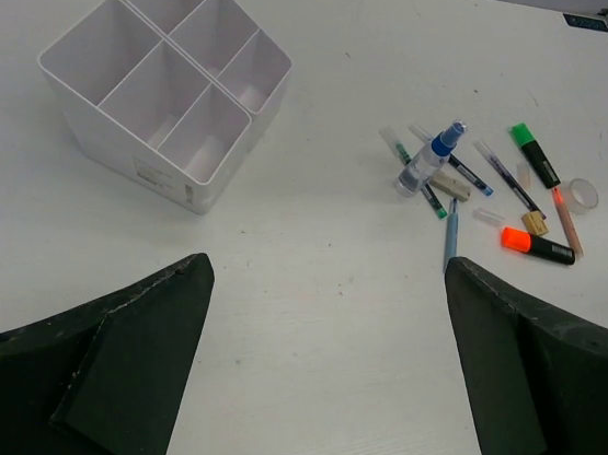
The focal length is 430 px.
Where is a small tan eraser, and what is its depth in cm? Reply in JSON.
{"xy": [535, 223], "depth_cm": 56.6}
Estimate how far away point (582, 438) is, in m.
0.07
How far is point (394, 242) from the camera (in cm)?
50.5
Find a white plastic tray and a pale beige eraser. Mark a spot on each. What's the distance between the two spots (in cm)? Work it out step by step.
White plastic tray: at (132, 158), depth ≈ 39.4 cm
Pale beige eraser: at (449, 187), depth ≈ 55.1 cm
Offset across the image ≈ 33.2 cm
Depth offset = 55.1 - 39.4 = 15.7 cm
Straight-line distance = √(offset across the image² + depth offset²) = √(33.2² + 15.7²) = 36.7 cm
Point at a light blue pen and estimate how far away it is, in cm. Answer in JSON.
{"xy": [450, 236], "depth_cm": 52.6}
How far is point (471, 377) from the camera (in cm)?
12.0
